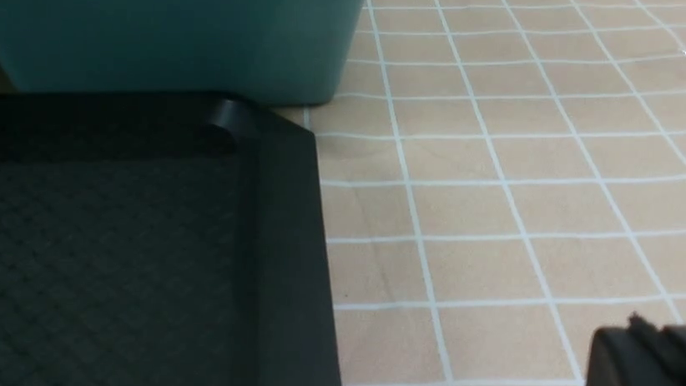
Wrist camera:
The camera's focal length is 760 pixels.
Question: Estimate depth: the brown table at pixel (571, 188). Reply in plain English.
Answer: Looks like 360mm.

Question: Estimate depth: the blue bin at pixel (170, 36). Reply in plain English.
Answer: Looks like 362mm.

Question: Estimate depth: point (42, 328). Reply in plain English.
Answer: Looks like 278mm.

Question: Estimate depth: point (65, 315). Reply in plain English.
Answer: Looks like 283mm.

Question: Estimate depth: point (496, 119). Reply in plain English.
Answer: Looks like 407mm.

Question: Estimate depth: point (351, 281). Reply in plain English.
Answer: Looks like 307mm.

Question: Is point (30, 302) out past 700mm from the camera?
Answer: Nope.

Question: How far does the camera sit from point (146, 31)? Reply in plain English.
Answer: I'd estimate 358mm.

